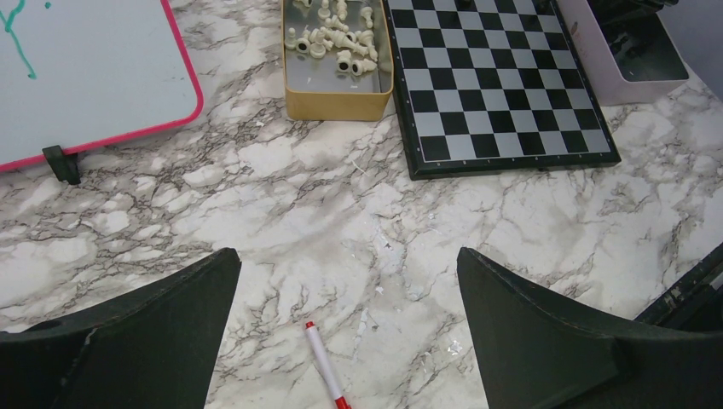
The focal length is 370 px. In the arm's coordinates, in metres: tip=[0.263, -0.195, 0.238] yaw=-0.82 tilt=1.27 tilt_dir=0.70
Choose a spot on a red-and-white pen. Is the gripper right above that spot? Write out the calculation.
Red-and-white pen: at (315, 338)
Going straight down, the gripper lands at: (314, 316)
Offset right in the image ≈ 0.001 m
Offset up in the image ≈ -0.020 m
Image right, in the arm's axes = (cos(yaw), sin(yaw)) = (cos(-0.82), sin(-0.82)) = (0.682, -0.731)
Image up, in the arm's axes = (-sin(yaw), cos(yaw)) = (0.731, 0.682)
Move = offset right · image right + offset up · image up = 0.001 · (0.682, -0.731) + (-0.020) · (0.731, 0.682) = (-0.014, -0.014) m
New position = tip + move = (0.263, -0.195) + (-0.014, -0.014) = (0.249, -0.209) m
Length of the move = √((-0.014)² + (-0.014)²) = 0.01980 m
Lined up (within 0.02 m)? 0.01980 < 0.02, so yes
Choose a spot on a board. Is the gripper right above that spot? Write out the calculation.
Board: at (498, 108)
Going straight down, the gripper lands at: (314, 316)
Offset right in the image ≈ 0.213 m
Offset up in the image ≈ 0.251 m
Image right, in the arm's axes = (cos(yaw), sin(yaw)) = (cos(-0.82), sin(-0.82)) = (0.682, -0.731)
Image up, in the arm's axes = (-sin(yaw), cos(yaw)) = (0.731, 0.682)
Move = offset right · image right + offset up · image up = 0.213 · (0.682, -0.731) + 0.251 · (0.731, 0.682) = (0.329, 0.015) m
New position = tip + move = (0.263, -0.195) + (0.329, 0.015) = (0.592, -0.180) m
Length of the move = √(0.329² + 0.015²) = 0.329 m
Lined up (within 0.02 m)? 0.329 ≥ 0.02, so no
